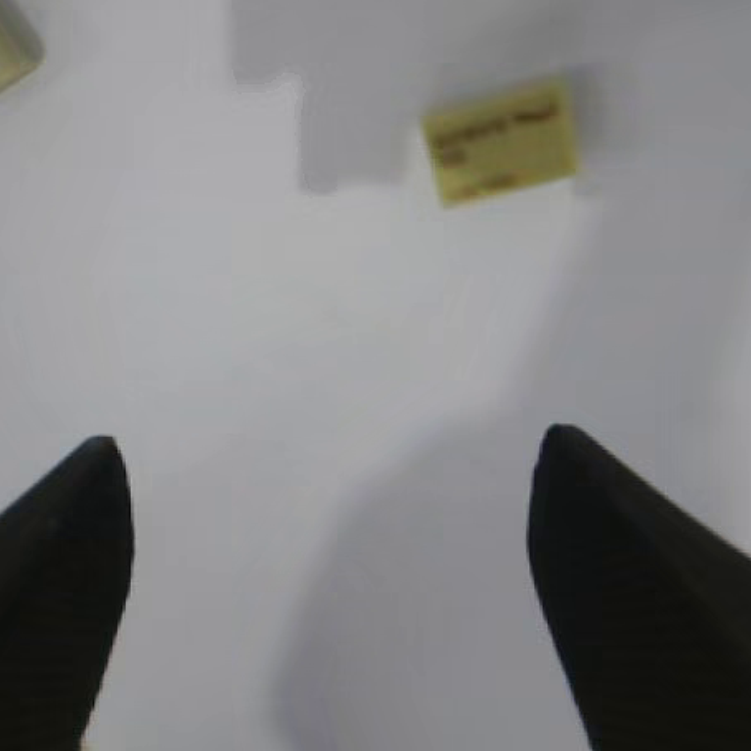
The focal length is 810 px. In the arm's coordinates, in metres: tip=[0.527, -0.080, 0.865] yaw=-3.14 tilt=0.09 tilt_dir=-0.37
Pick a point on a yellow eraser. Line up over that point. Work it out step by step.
Yellow eraser: at (508, 143)
Going straight down, the gripper lands at: (354, 293)
Offset right in the picture ~ 0.033 m
Offset up in the picture ~ 0.038 m
Picture right, in the arm's axes = (cos(yaw), sin(yaw)) = (cos(-3.14), sin(-3.14)) = (-1.000, -0.002)
Picture up, in the arm's axes = (-sin(yaw), cos(yaw)) = (0.002, -1.000)
Move = offset right * picture right + offset up * picture up = 0.033 * (-1.000, -0.002) + 0.038 * (0.002, -1.000) = (-0.033, -0.038) m
Goal = tip + move = (0.527, -0.080) + (-0.033, -0.038) = (0.494, -0.118) m
Distance to move = sqrt((-0.033)**2 + (-0.038)**2) = 0.050 m
Lined up before the move (within 0.02 m)? 0.050 >= 0.02, so no
